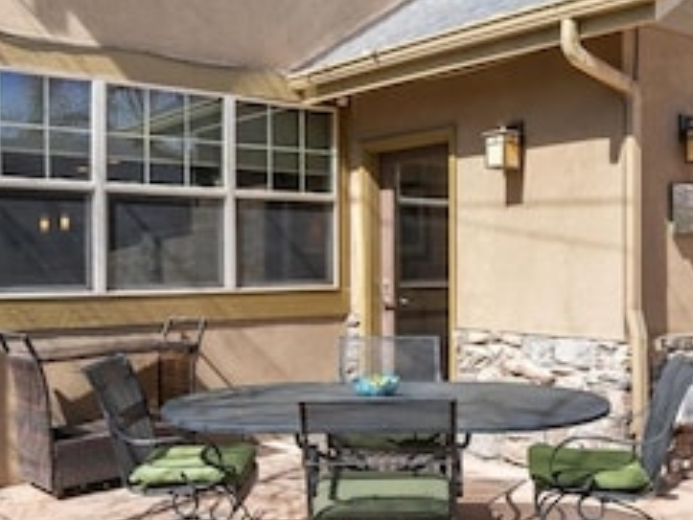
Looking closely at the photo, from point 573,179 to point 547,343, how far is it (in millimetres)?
1148

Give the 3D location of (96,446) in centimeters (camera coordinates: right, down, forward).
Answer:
(-161, 121, 578)

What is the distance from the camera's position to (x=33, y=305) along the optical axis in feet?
20.0

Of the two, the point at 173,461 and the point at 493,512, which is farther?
the point at 493,512

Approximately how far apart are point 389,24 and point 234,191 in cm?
193

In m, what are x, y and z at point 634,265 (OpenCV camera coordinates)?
(1.83, 0.04, 5.70)

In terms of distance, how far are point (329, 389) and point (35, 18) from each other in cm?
328

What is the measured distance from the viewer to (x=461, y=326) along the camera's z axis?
694cm

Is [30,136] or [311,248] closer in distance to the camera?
[30,136]

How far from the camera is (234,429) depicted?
3.97 m

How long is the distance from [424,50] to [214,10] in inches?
70.2

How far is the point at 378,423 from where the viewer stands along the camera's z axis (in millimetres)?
3735

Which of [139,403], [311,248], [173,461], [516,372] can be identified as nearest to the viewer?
[173,461]

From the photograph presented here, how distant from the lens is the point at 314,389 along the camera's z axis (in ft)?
16.9

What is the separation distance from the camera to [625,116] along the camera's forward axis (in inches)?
226

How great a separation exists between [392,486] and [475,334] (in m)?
2.96

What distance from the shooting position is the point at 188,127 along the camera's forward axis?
22.5ft

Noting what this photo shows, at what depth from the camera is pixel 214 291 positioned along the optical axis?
275 inches

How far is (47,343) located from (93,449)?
84cm

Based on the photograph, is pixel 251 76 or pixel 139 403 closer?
pixel 139 403

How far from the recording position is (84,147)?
20.9ft

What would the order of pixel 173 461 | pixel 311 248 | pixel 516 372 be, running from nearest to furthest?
pixel 173 461 < pixel 516 372 < pixel 311 248

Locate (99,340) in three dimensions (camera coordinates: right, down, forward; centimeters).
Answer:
(-172, 56, 626)
